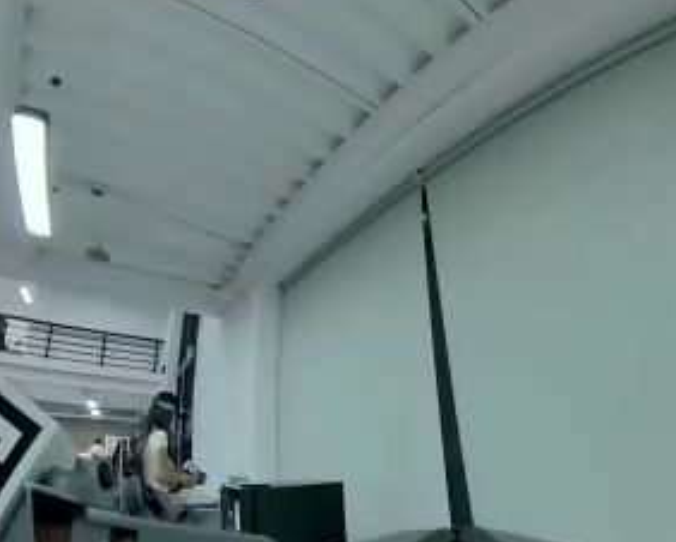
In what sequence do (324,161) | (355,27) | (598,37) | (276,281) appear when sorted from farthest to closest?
1. (276,281)
2. (324,161)
3. (355,27)
4. (598,37)

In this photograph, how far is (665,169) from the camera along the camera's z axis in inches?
33.13

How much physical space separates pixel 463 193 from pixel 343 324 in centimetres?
105.9

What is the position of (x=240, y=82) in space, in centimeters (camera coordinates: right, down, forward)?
(-53.3, -96.8, 190.9)

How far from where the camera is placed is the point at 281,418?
2.680 meters

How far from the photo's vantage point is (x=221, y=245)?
10.635 feet

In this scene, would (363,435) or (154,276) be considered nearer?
(363,435)

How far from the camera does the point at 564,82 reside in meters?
1.271

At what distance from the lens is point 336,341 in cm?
224.2

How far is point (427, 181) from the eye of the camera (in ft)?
6.274

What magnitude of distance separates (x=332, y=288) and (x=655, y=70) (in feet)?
6.904

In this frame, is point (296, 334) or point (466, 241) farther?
point (296, 334)

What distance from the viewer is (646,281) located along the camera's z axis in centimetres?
81.5

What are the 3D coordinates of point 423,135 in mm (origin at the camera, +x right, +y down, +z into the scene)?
(384, -673, 1738)

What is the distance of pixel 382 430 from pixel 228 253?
7.344 feet

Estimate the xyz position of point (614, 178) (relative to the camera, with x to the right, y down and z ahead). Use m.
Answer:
(0.902, -0.366, 0.995)

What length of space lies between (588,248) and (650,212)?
24.1cm

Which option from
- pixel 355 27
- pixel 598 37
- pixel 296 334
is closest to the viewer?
pixel 598 37

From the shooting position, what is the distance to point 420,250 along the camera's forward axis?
5.870 feet

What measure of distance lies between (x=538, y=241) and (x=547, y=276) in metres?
0.156

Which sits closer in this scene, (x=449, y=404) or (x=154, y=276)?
(x=449, y=404)

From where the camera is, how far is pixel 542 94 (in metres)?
1.355

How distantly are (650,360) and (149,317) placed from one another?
26.723 feet
